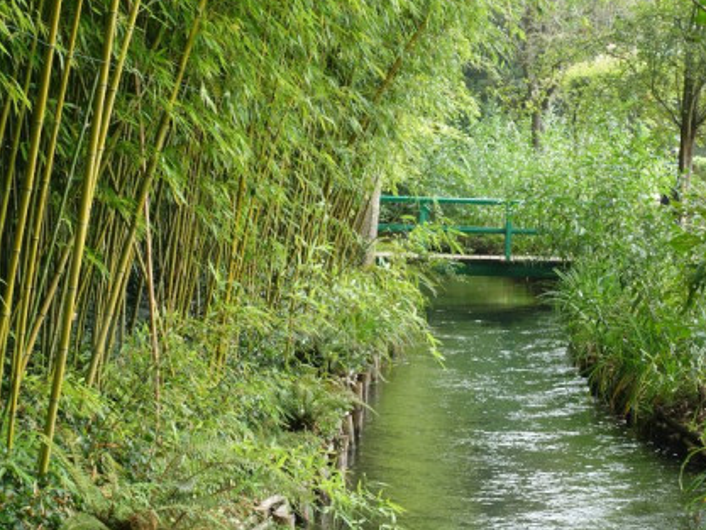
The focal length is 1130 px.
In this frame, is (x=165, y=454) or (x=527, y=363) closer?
(x=165, y=454)

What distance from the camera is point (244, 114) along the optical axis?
4.41 meters

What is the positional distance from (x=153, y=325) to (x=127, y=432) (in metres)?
0.44

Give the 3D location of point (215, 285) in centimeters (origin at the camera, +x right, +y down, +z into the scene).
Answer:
(-66, 10, 539)

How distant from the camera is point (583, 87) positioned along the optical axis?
12825 millimetres

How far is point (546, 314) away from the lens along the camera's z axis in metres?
11.1

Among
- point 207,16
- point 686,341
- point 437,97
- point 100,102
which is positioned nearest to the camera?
point 100,102

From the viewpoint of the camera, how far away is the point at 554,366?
838 centimetres

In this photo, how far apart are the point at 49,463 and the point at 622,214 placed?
6.29m

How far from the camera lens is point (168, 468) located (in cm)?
388

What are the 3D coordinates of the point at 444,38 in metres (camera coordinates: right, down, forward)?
(0.53, -1.31, 6.50)

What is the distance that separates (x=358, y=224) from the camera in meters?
7.95

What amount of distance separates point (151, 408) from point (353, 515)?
1.07m

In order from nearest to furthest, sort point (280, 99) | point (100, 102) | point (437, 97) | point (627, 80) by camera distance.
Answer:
point (100, 102) < point (280, 99) < point (437, 97) < point (627, 80)

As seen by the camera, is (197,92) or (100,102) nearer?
(100,102)

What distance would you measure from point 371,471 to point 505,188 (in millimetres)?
9025

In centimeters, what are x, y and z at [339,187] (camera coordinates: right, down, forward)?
(-8, -48, 699)

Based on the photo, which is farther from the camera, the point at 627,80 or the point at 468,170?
the point at 468,170

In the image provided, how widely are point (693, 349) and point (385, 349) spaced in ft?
6.19

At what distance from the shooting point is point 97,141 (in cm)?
339

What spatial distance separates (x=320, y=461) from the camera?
420cm

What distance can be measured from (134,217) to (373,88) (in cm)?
268

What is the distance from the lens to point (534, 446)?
613 cm
